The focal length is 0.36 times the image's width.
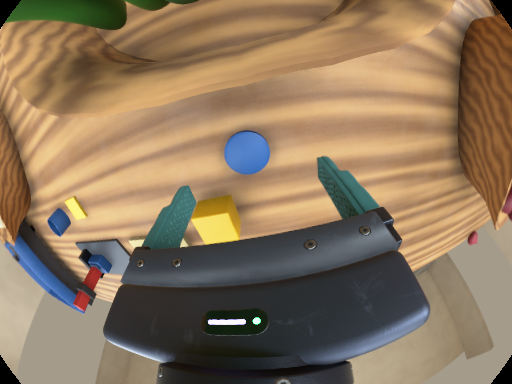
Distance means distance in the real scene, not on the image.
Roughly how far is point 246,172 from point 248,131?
48mm

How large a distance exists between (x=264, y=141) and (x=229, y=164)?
1.89 inches

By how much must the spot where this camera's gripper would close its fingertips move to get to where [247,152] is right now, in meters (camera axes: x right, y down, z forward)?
(-0.007, -0.034, 0.047)

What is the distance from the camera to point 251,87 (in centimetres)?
16.9

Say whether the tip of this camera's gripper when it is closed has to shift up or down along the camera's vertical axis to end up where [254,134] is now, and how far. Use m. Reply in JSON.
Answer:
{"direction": "up", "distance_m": 0.052}

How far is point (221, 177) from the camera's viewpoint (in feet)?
0.746

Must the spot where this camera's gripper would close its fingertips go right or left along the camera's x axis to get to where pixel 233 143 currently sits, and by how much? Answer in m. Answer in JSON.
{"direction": "left", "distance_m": 0.022}

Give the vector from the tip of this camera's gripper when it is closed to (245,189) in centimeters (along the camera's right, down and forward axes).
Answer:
(-1.1, 0.6, 8.5)

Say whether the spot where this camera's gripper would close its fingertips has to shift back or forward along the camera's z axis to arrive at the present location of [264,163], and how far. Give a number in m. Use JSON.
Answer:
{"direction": "forward", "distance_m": 0.055}

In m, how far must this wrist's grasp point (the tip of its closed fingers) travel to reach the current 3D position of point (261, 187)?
0.085

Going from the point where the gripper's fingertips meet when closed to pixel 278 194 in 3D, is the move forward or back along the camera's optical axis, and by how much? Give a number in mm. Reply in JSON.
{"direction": "forward", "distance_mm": 91}

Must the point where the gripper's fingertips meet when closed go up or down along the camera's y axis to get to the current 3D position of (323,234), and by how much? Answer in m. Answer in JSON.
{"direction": "down", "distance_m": 0.024}

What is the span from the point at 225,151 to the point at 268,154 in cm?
4.8

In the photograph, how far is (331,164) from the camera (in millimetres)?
125

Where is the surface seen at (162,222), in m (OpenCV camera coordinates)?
(-0.063, 0.021, 0.111)

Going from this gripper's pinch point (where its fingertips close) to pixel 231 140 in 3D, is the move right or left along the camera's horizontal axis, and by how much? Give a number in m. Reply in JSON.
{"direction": "left", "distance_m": 0.024}

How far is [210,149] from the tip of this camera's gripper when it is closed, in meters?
0.084

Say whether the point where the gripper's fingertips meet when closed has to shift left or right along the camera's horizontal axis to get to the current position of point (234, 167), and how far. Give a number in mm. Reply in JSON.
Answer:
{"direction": "left", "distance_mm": 22}

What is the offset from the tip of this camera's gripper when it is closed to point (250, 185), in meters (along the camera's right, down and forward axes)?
(-0.004, 0.001, 0.082)

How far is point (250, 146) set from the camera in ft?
0.641
